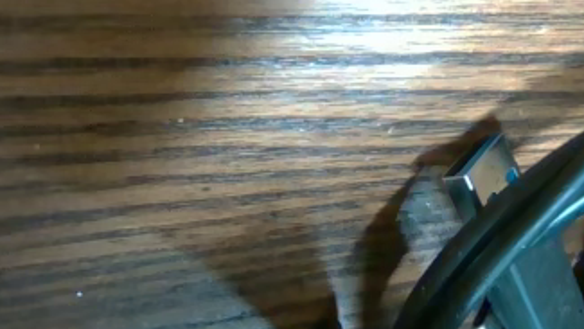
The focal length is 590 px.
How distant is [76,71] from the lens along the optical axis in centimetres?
6.9

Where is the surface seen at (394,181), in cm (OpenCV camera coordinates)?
(1.5, 0.2, 8.5)

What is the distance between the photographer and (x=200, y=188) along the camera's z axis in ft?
0.26

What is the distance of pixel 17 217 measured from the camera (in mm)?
76

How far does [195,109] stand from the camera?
0.07 metres

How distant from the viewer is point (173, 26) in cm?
6.9

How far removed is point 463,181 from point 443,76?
1.5cm

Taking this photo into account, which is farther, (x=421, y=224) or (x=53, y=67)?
(x=421, y=224)

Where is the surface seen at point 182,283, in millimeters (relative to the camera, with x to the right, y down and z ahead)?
(-15, 16, 86)

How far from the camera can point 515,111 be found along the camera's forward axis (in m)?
0.08

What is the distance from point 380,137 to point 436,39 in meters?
0.02

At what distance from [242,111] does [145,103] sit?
0.037 feet

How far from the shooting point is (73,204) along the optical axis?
0.08 metres

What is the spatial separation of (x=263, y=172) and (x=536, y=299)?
4.2 centimetres

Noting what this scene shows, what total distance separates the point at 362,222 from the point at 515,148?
0.086 ft

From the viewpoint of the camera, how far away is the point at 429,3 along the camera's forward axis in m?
0.07

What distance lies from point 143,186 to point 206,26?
22mm

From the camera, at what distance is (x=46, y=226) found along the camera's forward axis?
7.8cm

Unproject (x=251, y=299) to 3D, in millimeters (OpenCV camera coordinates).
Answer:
(-6, 20, 90)
